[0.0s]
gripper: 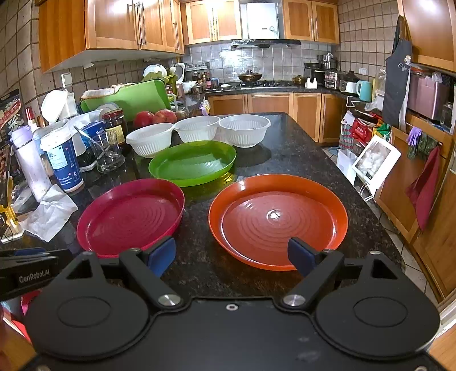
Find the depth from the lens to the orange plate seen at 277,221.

31.0 cm.

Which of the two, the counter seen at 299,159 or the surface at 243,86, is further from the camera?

The surface at 243,86.

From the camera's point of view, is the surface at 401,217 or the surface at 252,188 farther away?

The surface at 401,217.

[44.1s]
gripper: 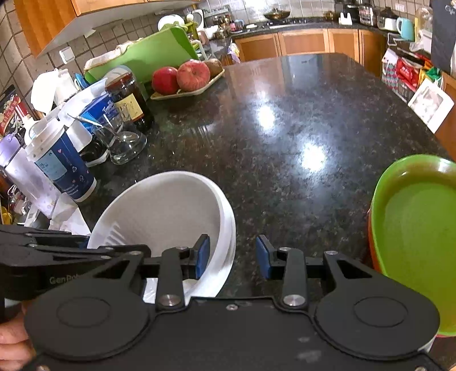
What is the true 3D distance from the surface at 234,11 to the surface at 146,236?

330.7 cm.

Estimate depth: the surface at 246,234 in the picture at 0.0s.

29.4 cm.

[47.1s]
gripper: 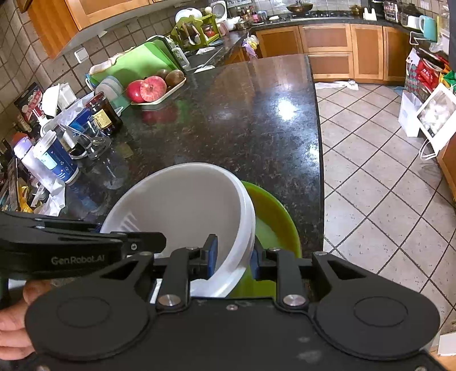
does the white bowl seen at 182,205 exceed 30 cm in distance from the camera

Nope.

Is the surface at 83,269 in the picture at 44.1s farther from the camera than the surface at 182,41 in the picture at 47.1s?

Nope.

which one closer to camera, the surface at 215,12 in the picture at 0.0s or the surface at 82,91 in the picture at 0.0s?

The surface at 82,91 in the picture at 0.0s.

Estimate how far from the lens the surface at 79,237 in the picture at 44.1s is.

15.1 cm.

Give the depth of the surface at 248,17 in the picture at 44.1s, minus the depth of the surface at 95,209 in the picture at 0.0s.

197.3 cm.

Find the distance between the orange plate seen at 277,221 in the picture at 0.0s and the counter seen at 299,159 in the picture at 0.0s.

21.4 cm.

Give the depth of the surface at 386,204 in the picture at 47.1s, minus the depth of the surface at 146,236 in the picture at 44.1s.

100.5 cm.

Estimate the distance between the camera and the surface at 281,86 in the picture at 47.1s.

41.8 cm.

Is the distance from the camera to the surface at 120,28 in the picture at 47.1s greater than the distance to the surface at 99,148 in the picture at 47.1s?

Yep.

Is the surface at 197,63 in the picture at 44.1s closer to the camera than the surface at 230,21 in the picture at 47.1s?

Yep.

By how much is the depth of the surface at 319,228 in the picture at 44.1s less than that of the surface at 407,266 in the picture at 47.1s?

69.2 cm.

